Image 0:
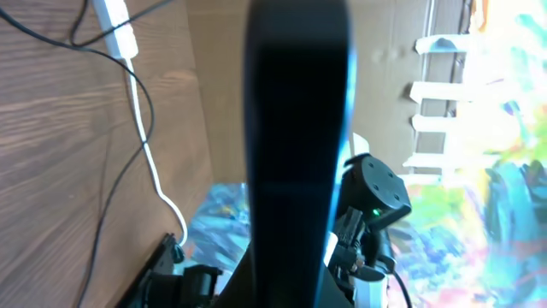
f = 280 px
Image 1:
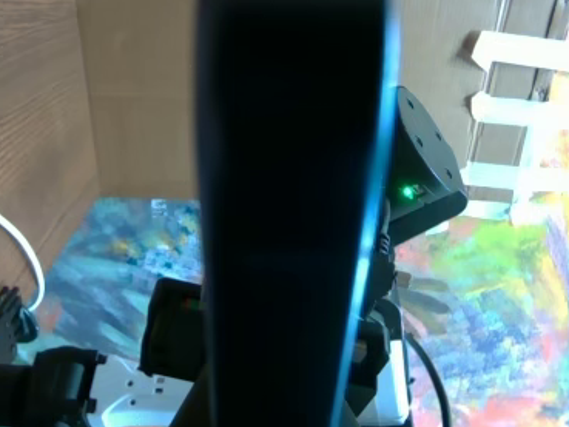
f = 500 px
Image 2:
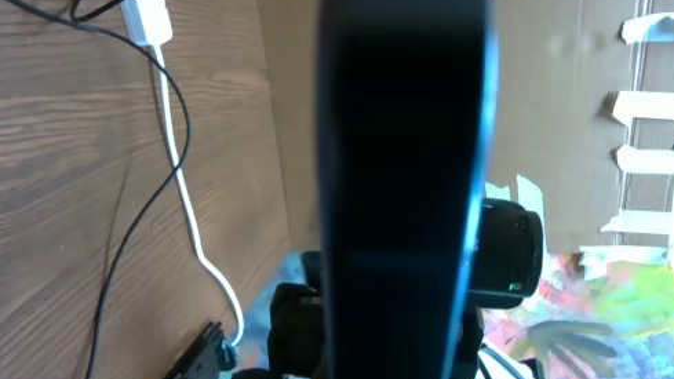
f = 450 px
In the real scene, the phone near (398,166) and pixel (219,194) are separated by 741 millimeters, point to point.
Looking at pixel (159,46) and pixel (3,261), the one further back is pixel (159,46).
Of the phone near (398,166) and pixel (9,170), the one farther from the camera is pixel (9,170).
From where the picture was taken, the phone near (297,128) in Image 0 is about 41 millimeters away.
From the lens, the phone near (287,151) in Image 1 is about 43 millimeters away.
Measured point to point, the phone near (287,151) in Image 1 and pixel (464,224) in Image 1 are 1129 millimeters apart.
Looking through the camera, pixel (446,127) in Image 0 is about 956 millimeters away.
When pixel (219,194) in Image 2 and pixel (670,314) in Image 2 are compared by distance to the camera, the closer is pixel (219,194) in Image 2.
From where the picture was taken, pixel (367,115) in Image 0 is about 950 millimeters away.
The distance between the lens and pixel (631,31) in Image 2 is 825 millimeters.
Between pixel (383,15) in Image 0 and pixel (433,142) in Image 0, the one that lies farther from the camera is pixel (433,142) in Image 0.
